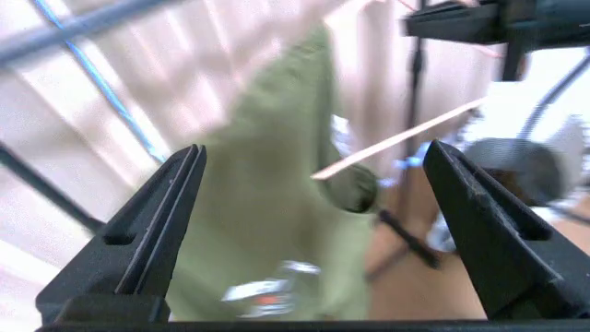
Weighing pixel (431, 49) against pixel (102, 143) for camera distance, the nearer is pixel (102, 143).
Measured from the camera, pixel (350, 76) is 88.6 centimeters away.
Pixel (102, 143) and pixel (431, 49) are 101.9 centimeters apart.
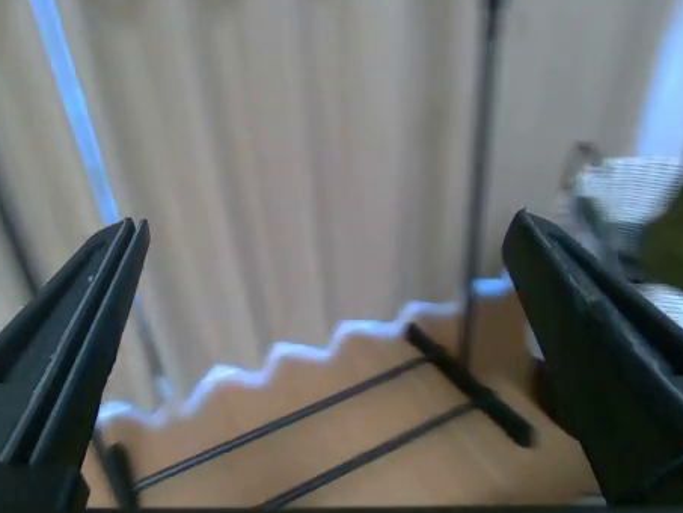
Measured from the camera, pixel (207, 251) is 100.0 centimeters away.
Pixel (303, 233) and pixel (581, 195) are 54.2 centimeters apart.
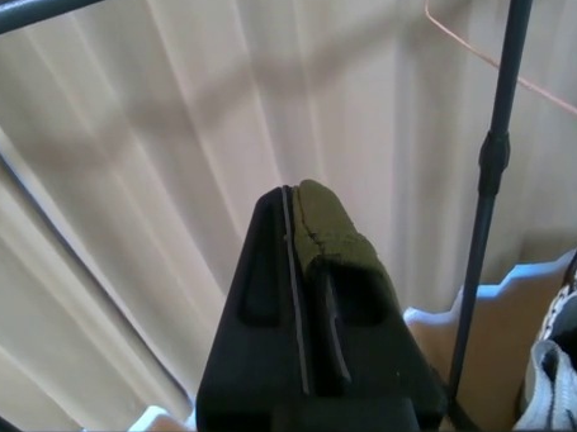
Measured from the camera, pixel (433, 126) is 79.7 centimeters away.
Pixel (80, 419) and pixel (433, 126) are 106.4 centimeters apart.
